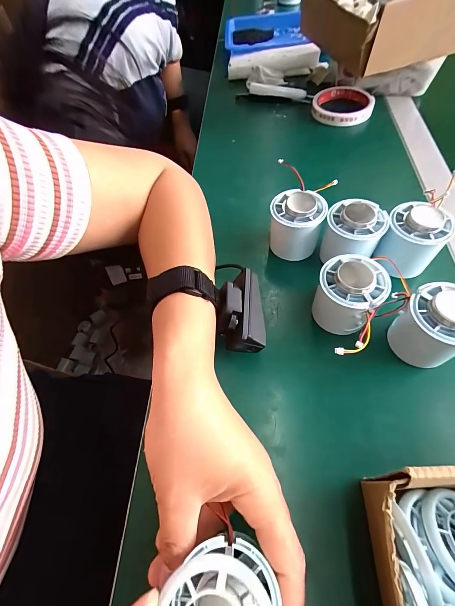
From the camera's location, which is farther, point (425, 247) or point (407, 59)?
point (407, 59)

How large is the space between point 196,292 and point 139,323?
811mm

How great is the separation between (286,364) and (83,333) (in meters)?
0.985

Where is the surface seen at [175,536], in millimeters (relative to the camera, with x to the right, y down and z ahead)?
(-29, 132, 156)

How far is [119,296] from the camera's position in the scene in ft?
3.013

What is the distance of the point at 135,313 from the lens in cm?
95.5

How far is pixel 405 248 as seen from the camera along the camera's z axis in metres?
0.276

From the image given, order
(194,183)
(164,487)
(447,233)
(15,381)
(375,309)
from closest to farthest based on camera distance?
1. (164,487)
2. (15,381)
3. (375,309)
4. (447,233)
5. (194,183)

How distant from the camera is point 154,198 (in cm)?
31.0

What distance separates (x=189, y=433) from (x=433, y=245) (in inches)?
10.26

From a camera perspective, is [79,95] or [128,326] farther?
[128,326]

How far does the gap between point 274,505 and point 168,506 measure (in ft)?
0.191

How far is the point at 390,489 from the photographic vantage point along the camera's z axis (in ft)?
0.502

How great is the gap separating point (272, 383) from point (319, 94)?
0.494 meters

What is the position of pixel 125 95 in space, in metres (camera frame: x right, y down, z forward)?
(-0.170, -0.341, 0.498)

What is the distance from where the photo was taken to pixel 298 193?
30.5cm

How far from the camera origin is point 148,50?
1.574ft

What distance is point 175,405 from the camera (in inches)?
6.73

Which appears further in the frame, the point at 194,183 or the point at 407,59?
the point at 407,59

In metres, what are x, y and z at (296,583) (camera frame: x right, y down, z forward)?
(0.036, 0.147, 0.144)

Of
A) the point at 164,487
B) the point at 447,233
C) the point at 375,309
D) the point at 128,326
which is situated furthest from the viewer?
the point at 128,326

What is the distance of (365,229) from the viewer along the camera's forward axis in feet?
0.893

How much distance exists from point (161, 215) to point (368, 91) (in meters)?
0.433
